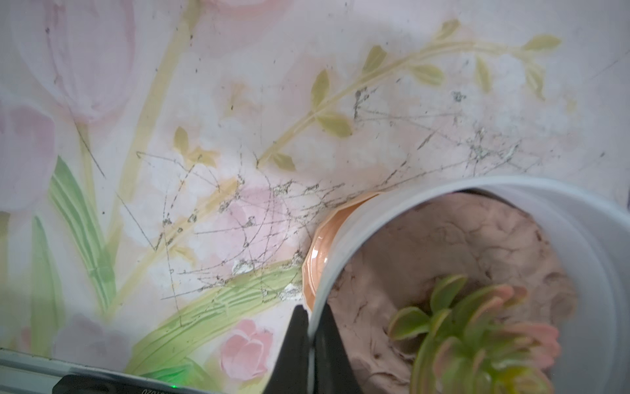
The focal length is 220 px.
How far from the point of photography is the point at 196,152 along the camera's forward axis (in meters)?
0.176

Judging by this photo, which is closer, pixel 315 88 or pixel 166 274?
pixel 315 88

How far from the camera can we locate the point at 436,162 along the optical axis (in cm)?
18.5

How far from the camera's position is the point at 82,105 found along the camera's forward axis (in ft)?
0.541

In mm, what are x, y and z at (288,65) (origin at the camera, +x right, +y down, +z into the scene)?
(-17, -88, 165)

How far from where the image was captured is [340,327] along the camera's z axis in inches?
3.81

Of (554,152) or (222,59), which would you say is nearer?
(222,59)

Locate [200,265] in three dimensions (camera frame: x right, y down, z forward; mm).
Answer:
(-98, 62, 197)

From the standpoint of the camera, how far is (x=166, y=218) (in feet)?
0.610

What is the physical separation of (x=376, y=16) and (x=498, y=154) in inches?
5.70

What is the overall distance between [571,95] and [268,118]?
9.60 inches

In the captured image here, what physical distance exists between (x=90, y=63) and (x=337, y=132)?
18.6 centimetres

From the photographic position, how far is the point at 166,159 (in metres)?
0.176

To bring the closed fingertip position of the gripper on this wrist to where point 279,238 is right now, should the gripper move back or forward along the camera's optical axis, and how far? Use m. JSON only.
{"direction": "forward", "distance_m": 0.099}

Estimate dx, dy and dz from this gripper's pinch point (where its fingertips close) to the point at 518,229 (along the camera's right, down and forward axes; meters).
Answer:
(0.089, -0.035, 0.000)

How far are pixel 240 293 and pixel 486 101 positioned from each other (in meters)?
0.259

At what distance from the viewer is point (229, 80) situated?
0.542ft

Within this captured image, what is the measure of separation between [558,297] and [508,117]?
13.9 cm

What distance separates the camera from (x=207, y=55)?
0.528ft

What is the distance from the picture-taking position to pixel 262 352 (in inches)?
8.65

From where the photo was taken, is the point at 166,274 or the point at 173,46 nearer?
the point at 173,46

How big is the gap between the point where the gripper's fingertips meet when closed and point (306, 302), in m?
0.122

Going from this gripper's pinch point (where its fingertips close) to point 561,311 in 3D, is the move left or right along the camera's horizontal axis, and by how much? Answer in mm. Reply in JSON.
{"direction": "right", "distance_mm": 110}

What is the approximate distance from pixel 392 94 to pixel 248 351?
25.7 cm

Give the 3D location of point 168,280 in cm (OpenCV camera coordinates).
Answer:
(-12.8, 7.5, 19.8)
